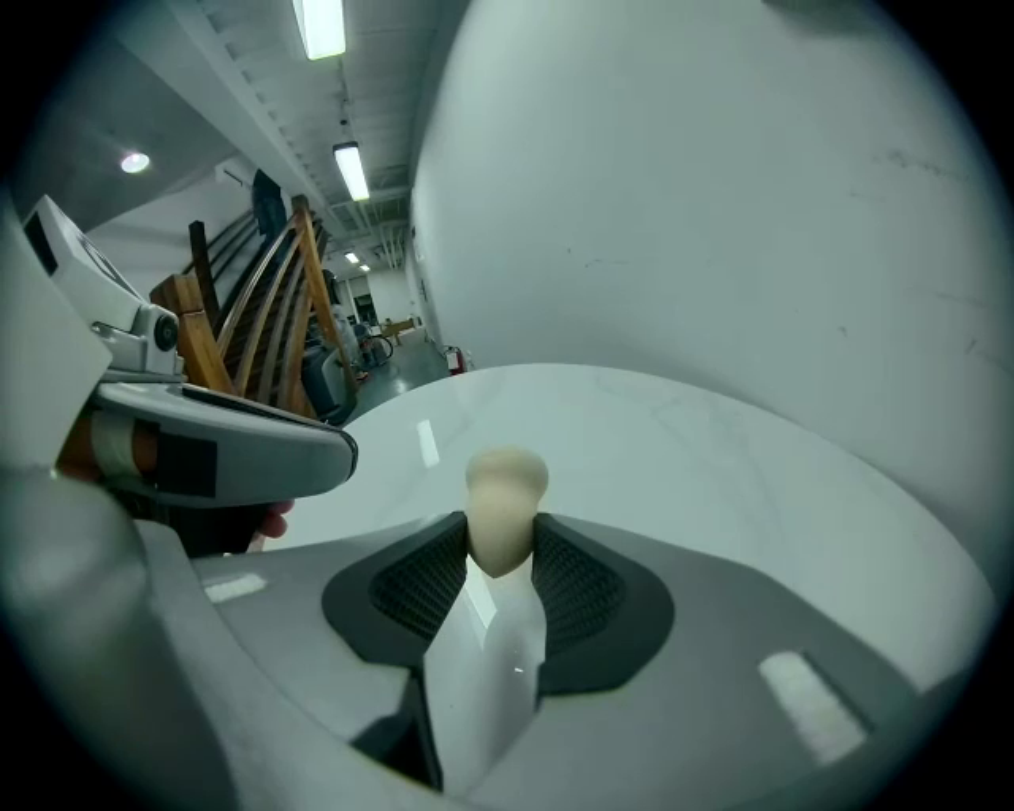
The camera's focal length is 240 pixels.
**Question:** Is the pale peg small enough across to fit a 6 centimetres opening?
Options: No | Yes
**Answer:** Yes

